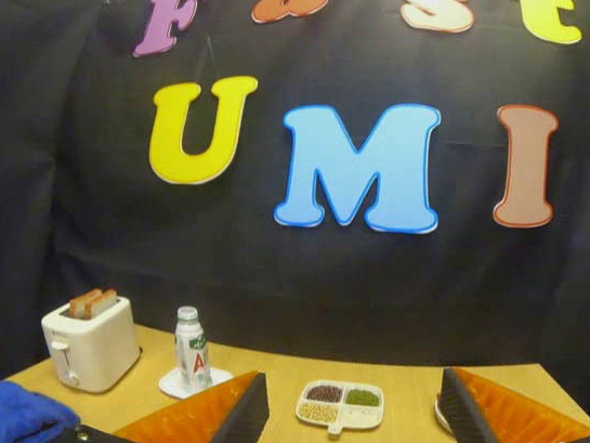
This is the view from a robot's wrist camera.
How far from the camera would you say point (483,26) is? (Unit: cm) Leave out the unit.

60.3

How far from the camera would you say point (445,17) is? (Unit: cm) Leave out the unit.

62.4

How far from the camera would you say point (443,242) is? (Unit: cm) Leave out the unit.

65.8

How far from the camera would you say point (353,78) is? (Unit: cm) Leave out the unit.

68.4

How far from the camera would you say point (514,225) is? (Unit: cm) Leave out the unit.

61.6

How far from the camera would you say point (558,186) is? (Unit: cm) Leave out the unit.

58.5

